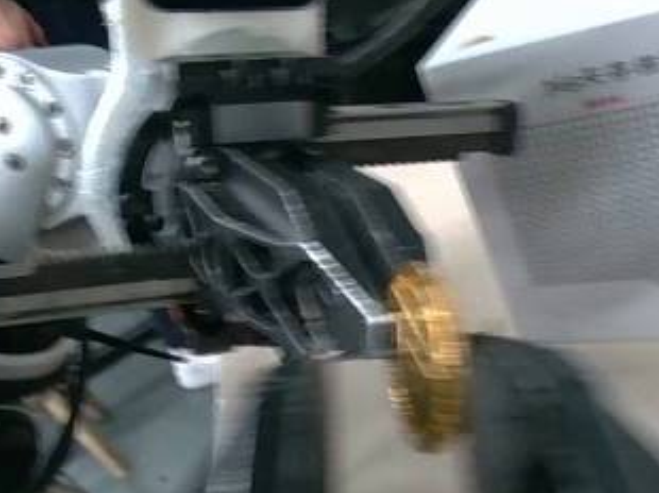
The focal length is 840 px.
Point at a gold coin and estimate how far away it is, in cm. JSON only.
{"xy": [430, 368], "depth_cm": 8.9}
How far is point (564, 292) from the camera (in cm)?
37.1
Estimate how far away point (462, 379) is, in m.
0.091
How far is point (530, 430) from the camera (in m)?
0.076
